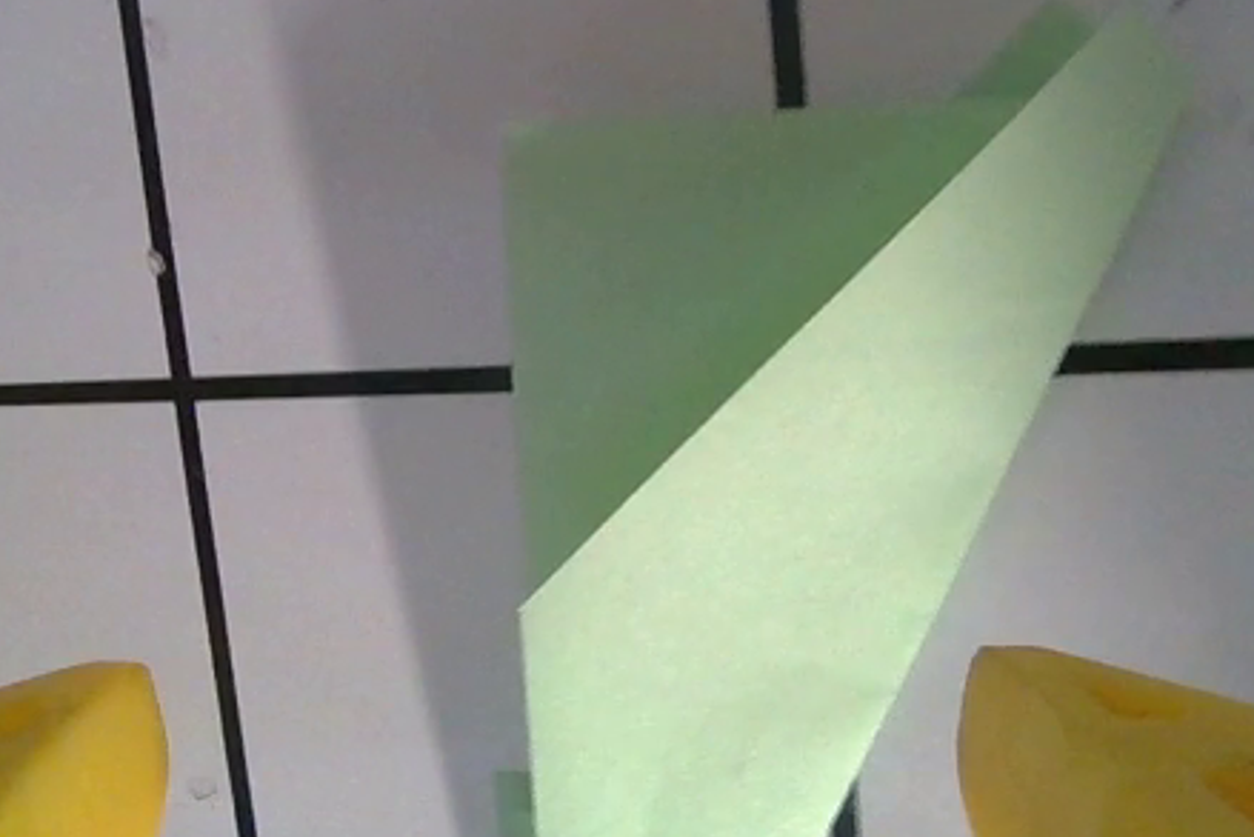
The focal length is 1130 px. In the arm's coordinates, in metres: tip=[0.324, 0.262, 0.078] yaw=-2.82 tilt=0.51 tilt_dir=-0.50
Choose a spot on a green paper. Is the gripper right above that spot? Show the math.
Green paper: pixel (789, 475)
Where the gripper would land: (693, 547)
Gap right in the image ≈ 0.010 m
Gap up in the image ≈ 0.009 m
Image right, in the arm's axes = (cos(yaw), sin(yaw)) = (cos(-2.82), sin(-2.82)) = (-0.949, -0.316)
Image up, in the arm's axes = (-sin(yaw), cos(yaw)) = (0.316, -0.949)
Move = gap right × image right + gap up × image up = 0.010 × (-0.949, -0.316) + 0.009 × (0.316, -0.949) = (-0.007, -0.012) m
Goal = tip + move = (0.324, 0.262) + (-0.007, -0.012) = (0.317, 0.250) m
Distance to move = √((-0.007)² + (-0.012)²) = 0.014 m
Lined up (within 0.02 m)? 0.014 < 0.02, so yes
